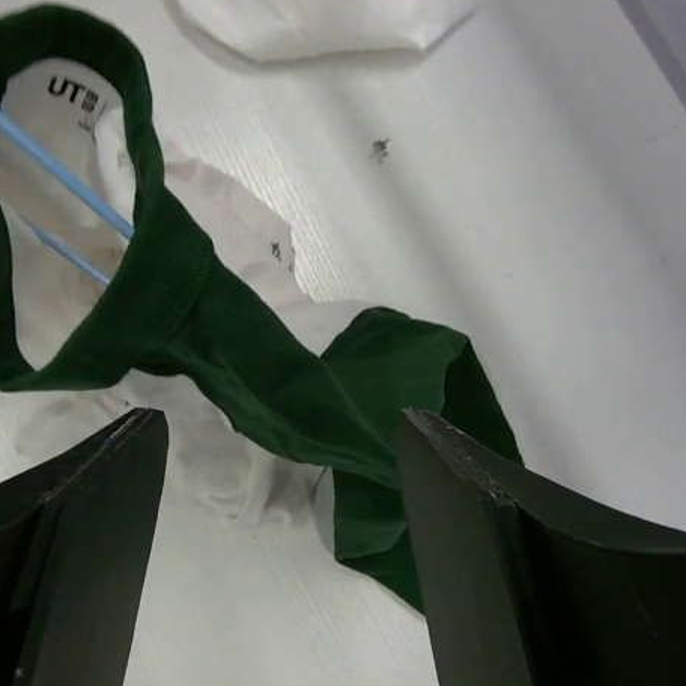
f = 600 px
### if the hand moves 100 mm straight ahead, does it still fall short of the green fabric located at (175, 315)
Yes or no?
No.

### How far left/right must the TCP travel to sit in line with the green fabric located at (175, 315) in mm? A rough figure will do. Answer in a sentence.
The off-center distance of the green fabric located at (175, 315) from the gripper centerline is 34 mm left.

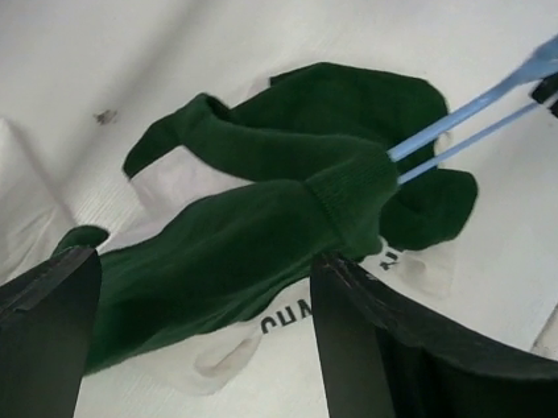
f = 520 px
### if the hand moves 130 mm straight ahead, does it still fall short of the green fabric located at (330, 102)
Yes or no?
Yes.

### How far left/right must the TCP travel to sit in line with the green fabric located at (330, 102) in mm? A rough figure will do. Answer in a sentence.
The off-center distance of the green fabric located at (330, 102) from the gripper centerline is 98 mm right.

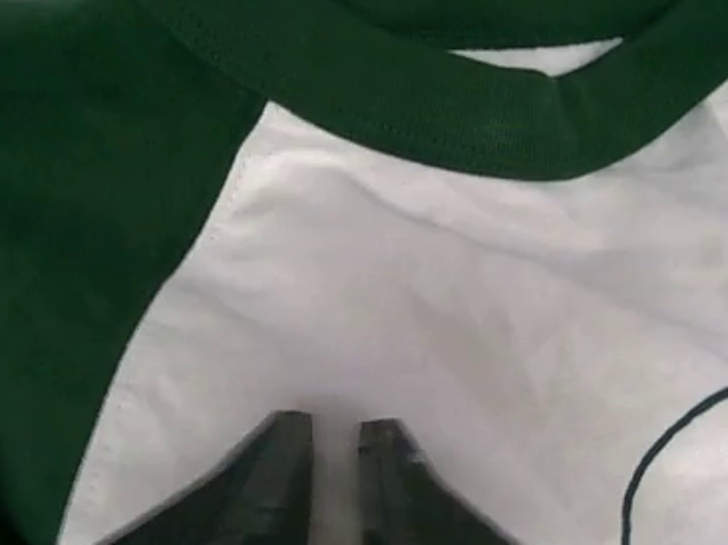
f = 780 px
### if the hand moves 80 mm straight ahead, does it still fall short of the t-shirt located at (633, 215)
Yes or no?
No.

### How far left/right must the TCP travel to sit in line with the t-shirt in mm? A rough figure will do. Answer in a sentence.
The off-center distance of the t-shirt from the gripper centerline is 68 mm right.

